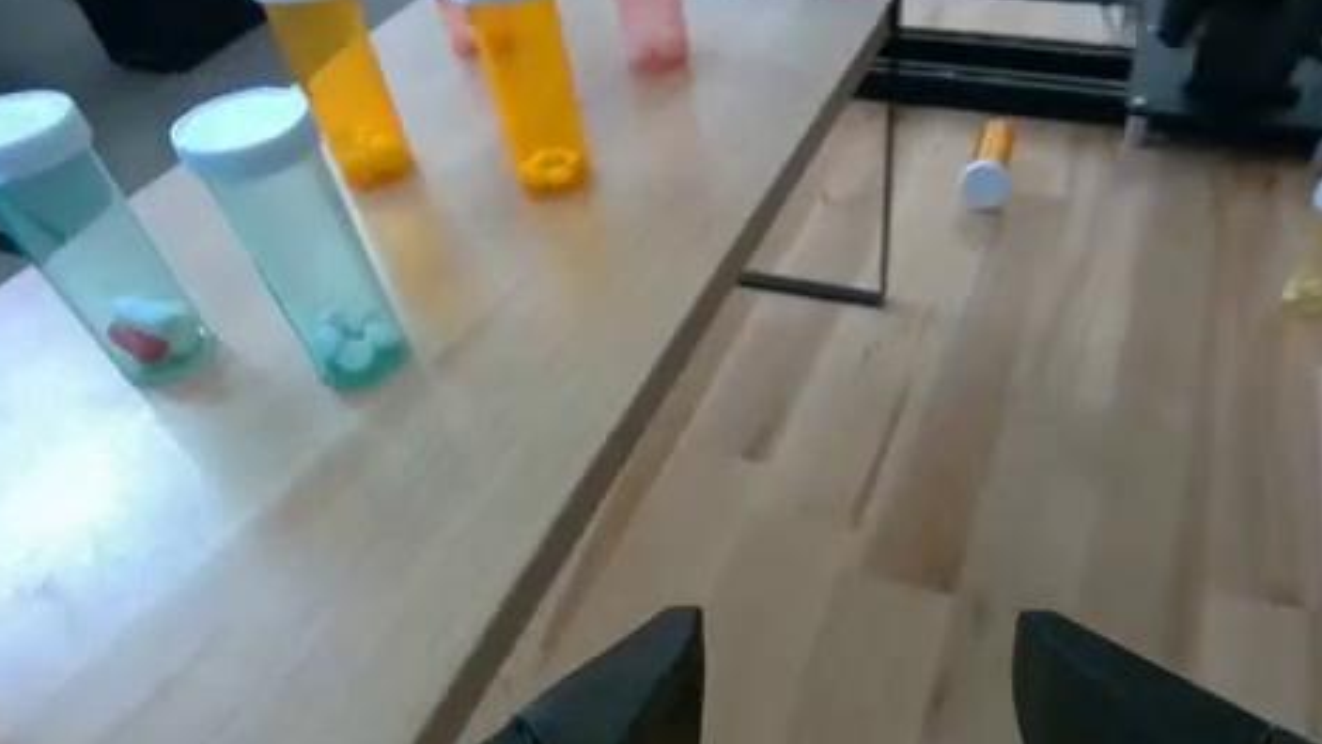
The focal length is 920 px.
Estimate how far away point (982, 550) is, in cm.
35.5
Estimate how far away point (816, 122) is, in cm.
29.6
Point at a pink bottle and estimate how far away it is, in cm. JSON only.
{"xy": [658, 32], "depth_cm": 31.7}
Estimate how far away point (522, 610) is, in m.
0.18
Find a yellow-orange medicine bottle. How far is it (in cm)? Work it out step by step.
Location: (539, 52)
Edge pixels: (493, 92), (567, 65)
Size in pixels = √((567 − 493)² + (92 − 65)²) = 79 px
Actual size ≈ 2.2 cm
Depth = focal length × actual size / size in pixels = 920 × 2.2 / 79 = 25.6 cm
